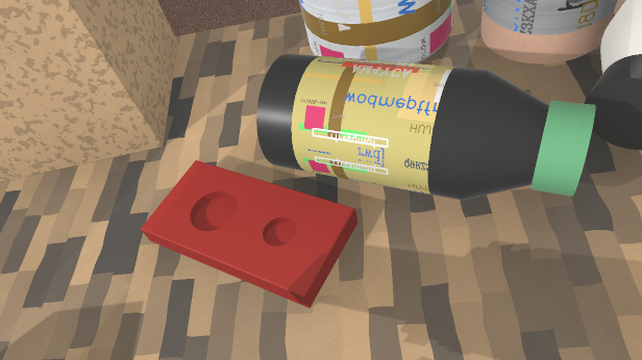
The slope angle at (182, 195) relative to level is 0°.
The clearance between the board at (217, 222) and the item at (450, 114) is 0.008 metres.
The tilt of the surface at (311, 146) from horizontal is 73°.
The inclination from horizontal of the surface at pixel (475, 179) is 86°.
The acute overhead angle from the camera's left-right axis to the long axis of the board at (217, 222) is 28°.
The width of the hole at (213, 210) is 0.020 metres.
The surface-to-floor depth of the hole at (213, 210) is 0.004 metres.
